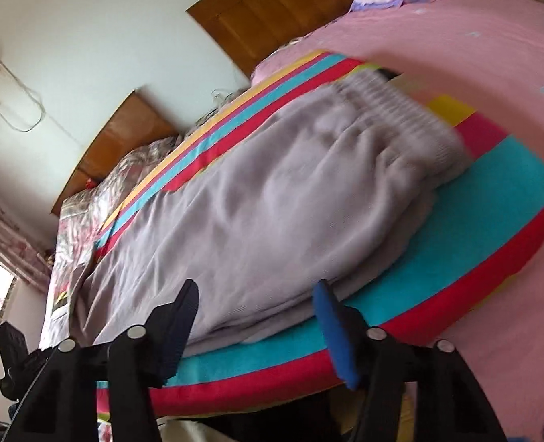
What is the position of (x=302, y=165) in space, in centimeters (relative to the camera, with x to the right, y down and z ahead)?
(2.6, -4.7, 20.7)

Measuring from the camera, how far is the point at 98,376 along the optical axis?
58mm

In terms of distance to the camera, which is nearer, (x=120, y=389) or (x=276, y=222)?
(x=120, y=389)

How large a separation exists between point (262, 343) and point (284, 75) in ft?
1.669

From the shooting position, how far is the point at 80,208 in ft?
4.958

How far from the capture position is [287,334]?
154mm

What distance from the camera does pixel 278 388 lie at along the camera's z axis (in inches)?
5.32

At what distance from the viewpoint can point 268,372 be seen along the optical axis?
14.4cm

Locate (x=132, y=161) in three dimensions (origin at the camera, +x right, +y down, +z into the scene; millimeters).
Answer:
(-920, -401, 1428)

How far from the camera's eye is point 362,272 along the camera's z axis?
0.476ft

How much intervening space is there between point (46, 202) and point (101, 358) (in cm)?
266.2

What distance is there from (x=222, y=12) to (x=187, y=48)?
13.33 inches

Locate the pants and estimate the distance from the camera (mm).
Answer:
(253, 207), 221 mm

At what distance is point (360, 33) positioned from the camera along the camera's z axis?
0.716m

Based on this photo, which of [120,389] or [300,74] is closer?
[120,389]

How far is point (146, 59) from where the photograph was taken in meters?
1.206

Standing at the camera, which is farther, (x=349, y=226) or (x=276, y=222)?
(x=276, y=222)

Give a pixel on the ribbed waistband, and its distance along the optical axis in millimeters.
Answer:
(394, 107), 177 millimeters

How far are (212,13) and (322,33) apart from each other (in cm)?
65.1

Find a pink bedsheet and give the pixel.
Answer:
(494,59)
